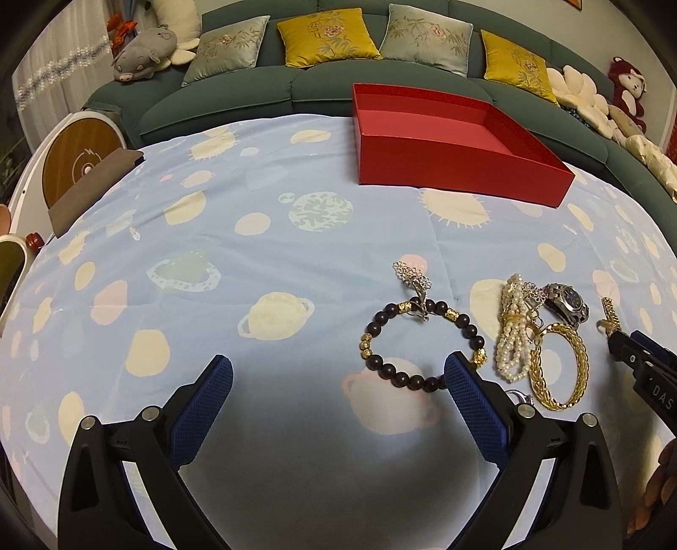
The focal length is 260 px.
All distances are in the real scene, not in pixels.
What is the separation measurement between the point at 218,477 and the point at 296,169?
26.2 cm

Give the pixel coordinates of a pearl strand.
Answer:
[514, 330]

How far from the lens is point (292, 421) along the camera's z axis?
0.377 ft

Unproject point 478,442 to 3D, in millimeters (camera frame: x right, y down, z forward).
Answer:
(49, 56, 71)

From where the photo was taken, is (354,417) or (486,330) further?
(486,330)

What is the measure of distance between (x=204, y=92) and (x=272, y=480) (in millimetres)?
1144

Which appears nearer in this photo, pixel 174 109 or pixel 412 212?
pixel 412 212

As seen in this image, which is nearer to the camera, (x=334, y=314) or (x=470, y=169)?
(x=334, y=314)

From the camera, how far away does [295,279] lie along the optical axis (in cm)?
16.6

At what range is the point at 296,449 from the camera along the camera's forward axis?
10.7 cm

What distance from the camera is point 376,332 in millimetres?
141

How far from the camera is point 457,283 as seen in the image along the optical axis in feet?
0.530

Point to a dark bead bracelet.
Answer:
[419, 338]

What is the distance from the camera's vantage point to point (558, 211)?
0.216 m

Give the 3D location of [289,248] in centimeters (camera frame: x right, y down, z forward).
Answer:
(-3.6, -2.5, 18.2)

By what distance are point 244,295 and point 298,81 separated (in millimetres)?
881

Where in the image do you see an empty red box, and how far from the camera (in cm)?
(457, 169), 20.3 cm

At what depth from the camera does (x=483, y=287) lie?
0.522ft

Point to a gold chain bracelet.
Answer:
(560,368)

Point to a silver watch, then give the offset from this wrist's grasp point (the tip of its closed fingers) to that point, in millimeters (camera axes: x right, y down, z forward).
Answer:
(565, 302), offset (156, -22, 1)

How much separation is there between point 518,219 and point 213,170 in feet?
1.079

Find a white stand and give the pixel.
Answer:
[80,160]

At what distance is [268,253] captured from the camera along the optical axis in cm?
17.9
